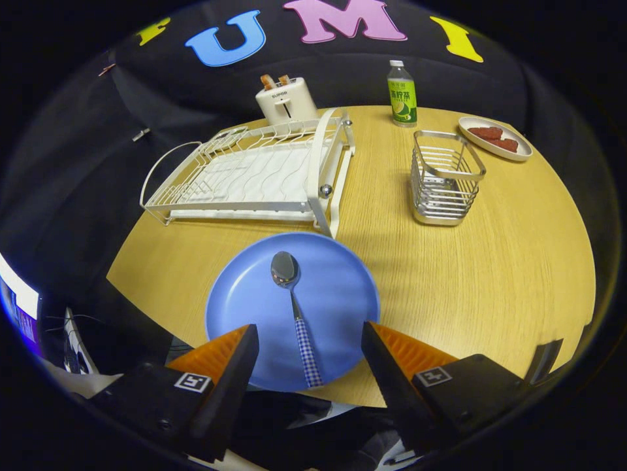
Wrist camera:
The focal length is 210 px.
Is a spoon visible?
yes
Locate a white toaster and estimate the distance from the camera (inches). If it isn't there, say null.
(286, 100), 15 inches
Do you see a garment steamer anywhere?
no
Could you estimate how far the blue plate is from the camera? Roughly is fine. If it isn't there, say null.
Seen from the camera, the blue plate lies at a depth of 9 inches.
